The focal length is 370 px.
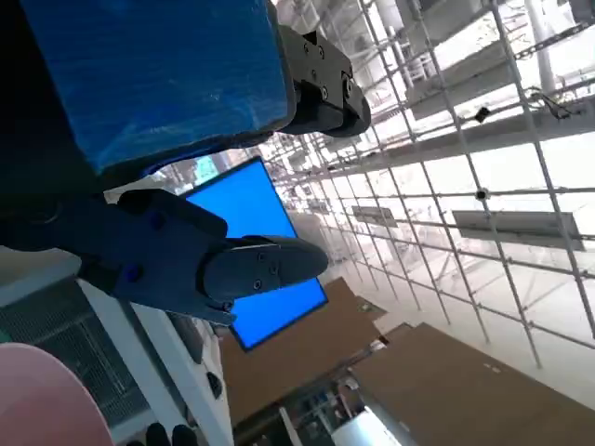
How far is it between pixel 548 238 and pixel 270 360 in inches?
97.61

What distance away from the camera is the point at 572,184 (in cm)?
247.5

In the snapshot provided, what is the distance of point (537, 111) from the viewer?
237.7 centimetres

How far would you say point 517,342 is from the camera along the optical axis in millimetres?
3230

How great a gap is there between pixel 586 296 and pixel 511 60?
1.798m

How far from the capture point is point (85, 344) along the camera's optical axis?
3.754ft

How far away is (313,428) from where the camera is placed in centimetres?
315.6

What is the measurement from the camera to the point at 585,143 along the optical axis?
7.542 ft

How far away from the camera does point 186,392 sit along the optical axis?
982 millimetres

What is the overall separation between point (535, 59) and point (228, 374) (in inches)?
129.54

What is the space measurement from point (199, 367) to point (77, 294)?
0.444 meters

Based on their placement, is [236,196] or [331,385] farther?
[331,385]

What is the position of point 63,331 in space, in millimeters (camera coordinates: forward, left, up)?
(1114, 717, -327)

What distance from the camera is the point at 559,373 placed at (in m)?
2.835

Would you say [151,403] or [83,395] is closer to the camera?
[83,395]

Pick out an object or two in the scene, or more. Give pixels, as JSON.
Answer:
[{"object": "ceiling grid", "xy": [446, 139]}]

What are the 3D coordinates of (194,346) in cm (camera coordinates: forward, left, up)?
(105.5, 29.4, -35.1)
